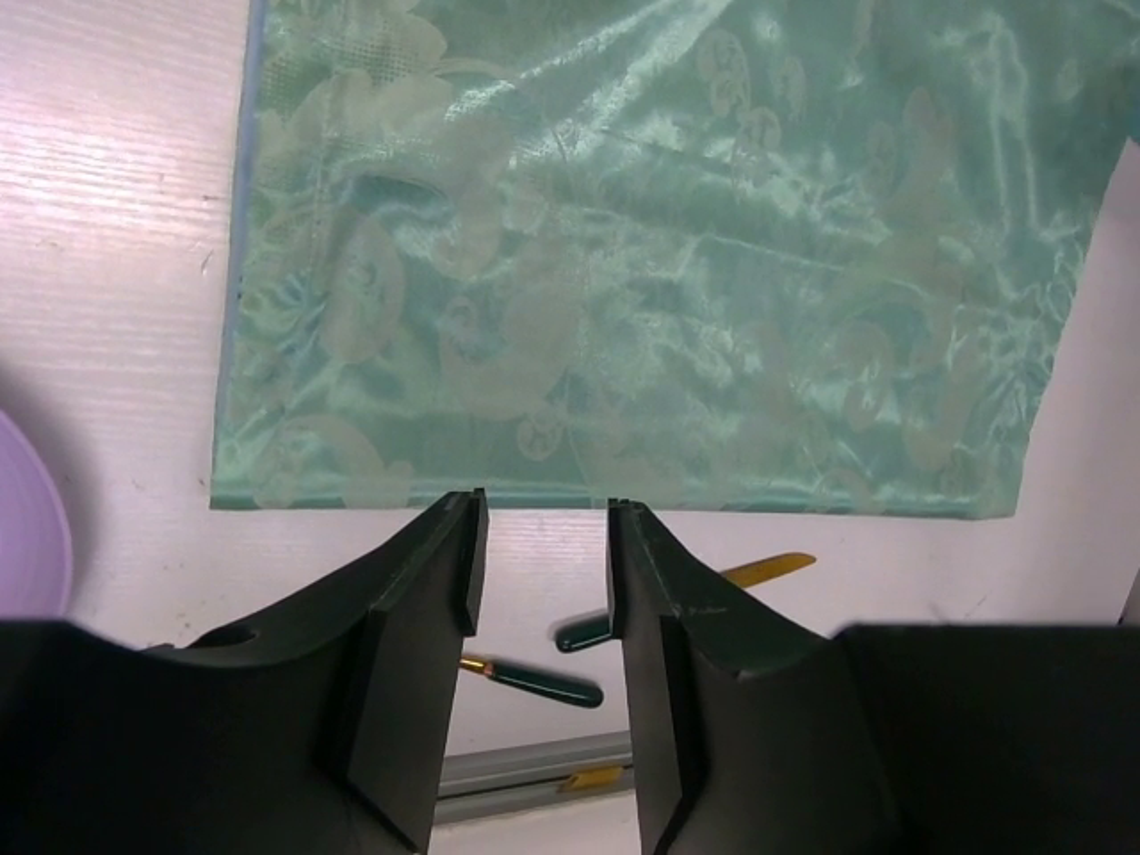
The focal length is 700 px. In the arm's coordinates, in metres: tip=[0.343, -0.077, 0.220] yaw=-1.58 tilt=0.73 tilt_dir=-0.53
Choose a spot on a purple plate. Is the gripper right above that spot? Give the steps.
Purple plate: at (32, 521)
Going straight down, the gripper lands at: (382, 363)
Gap right in the image ≈ -0.146 m
Gap up in the image ≈ -0.054 m
Image right, in the arm's axes = (cos(yaw), sin(yaw)) = (cos(-1.58), sin(-1.58)) = (-0.009, -1.000)
Image up, in the arm's axes = (-sin(yaw), cos(yaw)) = (1.000, -0.009)
Move = gap right * image right + gap up * image up = -0.146 * (-0.009, -1.000) + (-0.054) * (1.000, -0.009) = (-0.053, 0.146) m
Goal = tip + move = (0.343, -0.077) + (-0.053, 0.146) = (0.290, 0.069) m
Length of the move = sqrt((-0.053)^2 + 0.146^2) = 0.155 m
Lined up (within 0.02 m)? 0.155 >= 0.02, so no
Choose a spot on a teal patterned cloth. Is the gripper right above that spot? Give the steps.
Teal patterned cloth: at (670, 253)
Going straight down, the gripper lands at: (382, 363)
Gap right in the image ≈ 0.151 m
Gap up in the image ≈ 0.050 m
Image right, in the arm's axes = (cos(yaw), sin(yaw)) = (cos(-1.58), sin(-1.58)) = (-0.009, -1.000)
Image up, in the arm's axes = (-sin(yaw), cos(yaw)) = (1.000, -0.009)
Move = gap right * image right + gap up * image up = 0.151 * (-0.009, -1.000) + 0.050 * (1.000, -0.009) = (0.049, -0.151) m
Goal = tip + move = (0.343, -0.077) + (0.049, -0.151) = (0.392, -0.228) m
Length of the move = sqrt(0.049^2 + (-0.151)^2) = 0.159 m
Lined up (within 0.02 m)? 0.159 >= 0.02, so no
